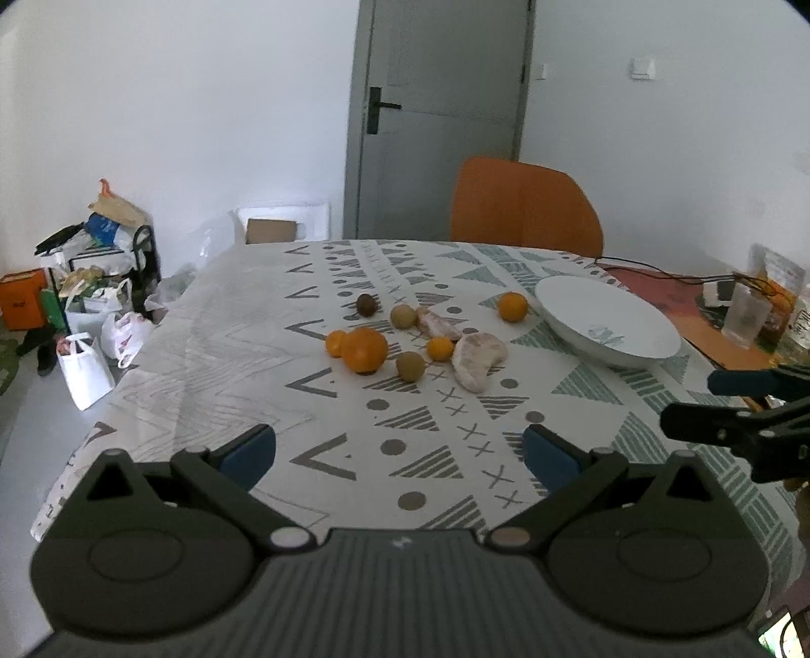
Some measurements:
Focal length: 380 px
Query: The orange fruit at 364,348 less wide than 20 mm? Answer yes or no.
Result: No.
